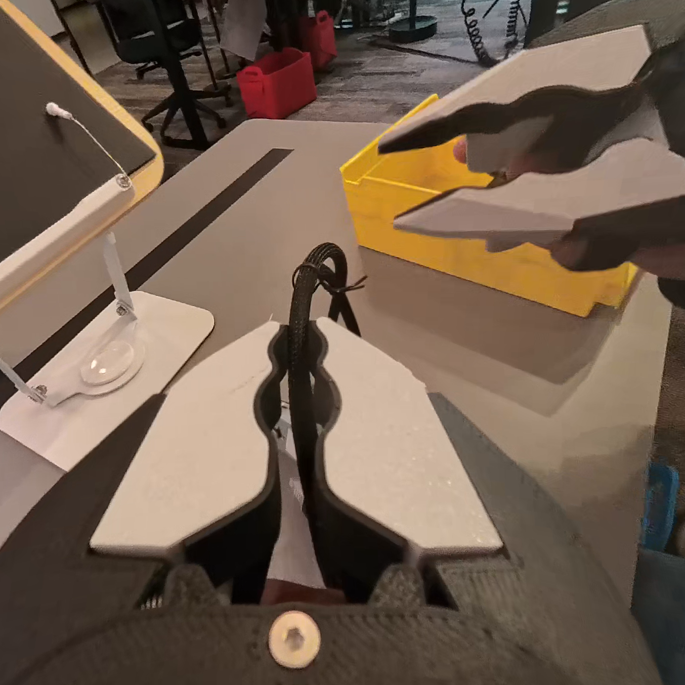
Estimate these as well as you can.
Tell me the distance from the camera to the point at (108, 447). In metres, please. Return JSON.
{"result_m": 0.074}

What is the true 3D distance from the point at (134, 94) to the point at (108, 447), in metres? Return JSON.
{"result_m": 4.580}

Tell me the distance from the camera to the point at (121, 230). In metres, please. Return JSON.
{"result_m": 0.638}

